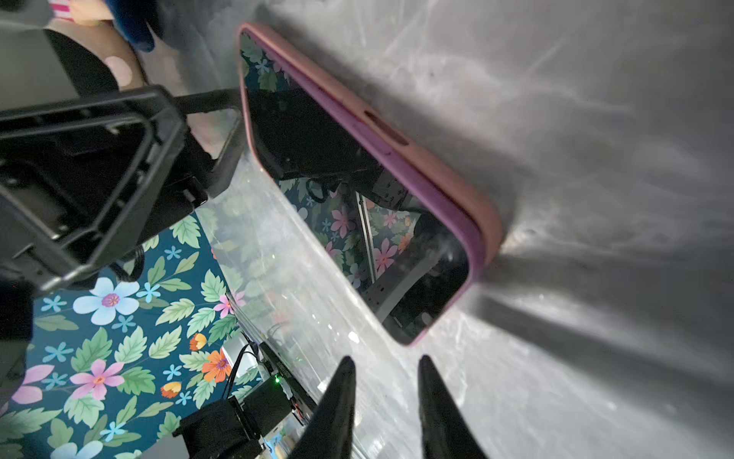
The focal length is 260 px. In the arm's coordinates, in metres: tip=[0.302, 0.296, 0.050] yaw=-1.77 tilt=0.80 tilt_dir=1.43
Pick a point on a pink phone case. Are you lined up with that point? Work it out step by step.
Pink phone case: pixel (417, 158)
Where the gripper would land if lowered straight down: (435, 312)
Gap right in the picture: about -0.006 m
Gap up in the picture: about 0.067 m
Picture right, in the arm's axes = (cos(yaw), sin(yaw)) = (cos(-1.77), sin(-1.77)) = (-0.198, -0.980)
Picture up, in the arm's axes = (-sin(yaw), cos(yaw)) = (0.980, -0.198)
Move = gap right * picture right + gap up * picture up = -0.006 * (-0.198, -0.980) + 0.067 * (0.980, -0.198) = (0.067, -0.007) m
Target = tip + move = (0.302, 0.296) + (0.067, -0.007) = (0.369, 0.289) m
Distance to move = sqrt(0.067^2 + (-0.007)^2) = 0.067 m
Lined up (within 0.02 m)? 0.067 >= 0.02, so no
